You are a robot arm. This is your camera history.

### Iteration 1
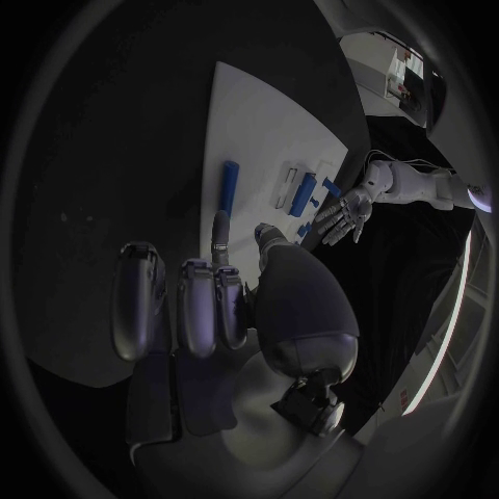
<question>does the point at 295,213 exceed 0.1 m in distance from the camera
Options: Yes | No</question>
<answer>Yes</answer>
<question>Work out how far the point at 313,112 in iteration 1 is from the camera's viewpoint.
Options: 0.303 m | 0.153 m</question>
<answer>0.153 m</answer>
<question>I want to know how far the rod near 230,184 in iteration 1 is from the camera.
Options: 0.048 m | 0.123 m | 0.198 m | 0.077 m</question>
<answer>0.123 m</answer>

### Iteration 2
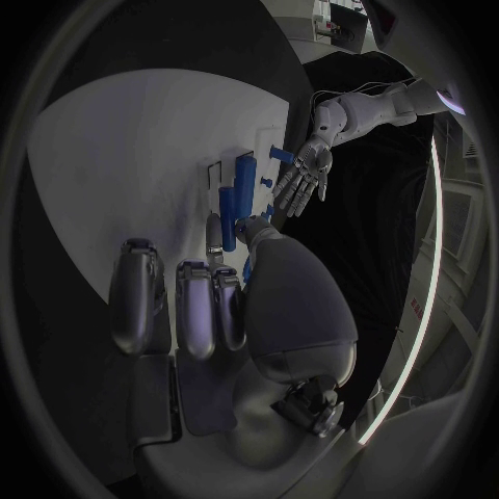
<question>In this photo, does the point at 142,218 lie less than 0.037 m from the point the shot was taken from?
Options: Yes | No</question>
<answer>No</answer>
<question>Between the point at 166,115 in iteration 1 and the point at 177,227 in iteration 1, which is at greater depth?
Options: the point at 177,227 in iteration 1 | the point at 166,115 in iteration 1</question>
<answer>the point at 177,227 in iteration 1</answer>
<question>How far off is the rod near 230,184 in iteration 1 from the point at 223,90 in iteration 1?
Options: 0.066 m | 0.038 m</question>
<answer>0.066 m</answer>

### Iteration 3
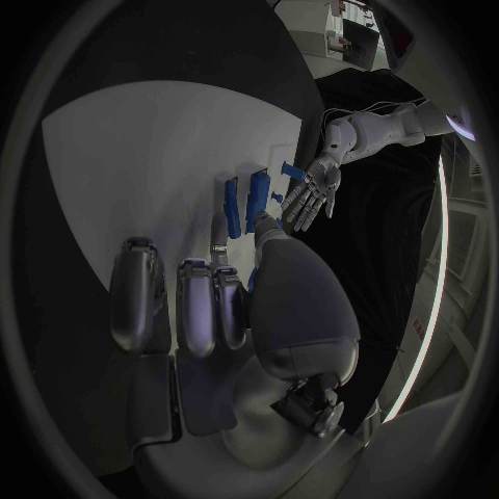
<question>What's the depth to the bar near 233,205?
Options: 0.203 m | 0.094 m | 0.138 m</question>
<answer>0.138 m</answer>
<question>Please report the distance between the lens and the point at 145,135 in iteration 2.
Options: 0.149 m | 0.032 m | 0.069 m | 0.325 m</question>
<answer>0.069 m</answer>
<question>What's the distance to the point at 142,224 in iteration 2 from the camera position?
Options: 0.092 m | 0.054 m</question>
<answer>0.092 m</answer>
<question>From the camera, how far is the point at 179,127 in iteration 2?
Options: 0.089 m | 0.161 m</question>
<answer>0.089 m</answer>
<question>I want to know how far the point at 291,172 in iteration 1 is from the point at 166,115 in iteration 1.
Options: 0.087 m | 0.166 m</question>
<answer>0.166 m</answer>
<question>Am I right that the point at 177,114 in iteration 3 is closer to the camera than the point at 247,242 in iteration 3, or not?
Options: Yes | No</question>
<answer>Yes</answer>
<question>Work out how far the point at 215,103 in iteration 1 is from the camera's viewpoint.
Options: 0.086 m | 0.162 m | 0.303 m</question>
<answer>0.086 m</answer>
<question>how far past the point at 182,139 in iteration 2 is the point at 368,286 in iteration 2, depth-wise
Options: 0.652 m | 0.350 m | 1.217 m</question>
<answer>0.652 m</answer>
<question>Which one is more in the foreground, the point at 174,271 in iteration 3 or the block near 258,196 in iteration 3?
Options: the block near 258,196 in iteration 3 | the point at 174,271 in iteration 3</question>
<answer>the point at 174,271 in iteration 3</answer>
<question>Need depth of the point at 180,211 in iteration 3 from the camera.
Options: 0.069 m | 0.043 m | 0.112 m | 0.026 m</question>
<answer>0.112 m</answer>
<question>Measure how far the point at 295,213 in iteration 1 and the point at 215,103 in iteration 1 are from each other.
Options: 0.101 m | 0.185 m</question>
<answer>0.185 m</answer>
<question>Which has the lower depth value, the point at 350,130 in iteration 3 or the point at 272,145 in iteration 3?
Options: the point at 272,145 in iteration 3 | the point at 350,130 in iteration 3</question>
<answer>the point at 272,145 in iteration 3</answer>
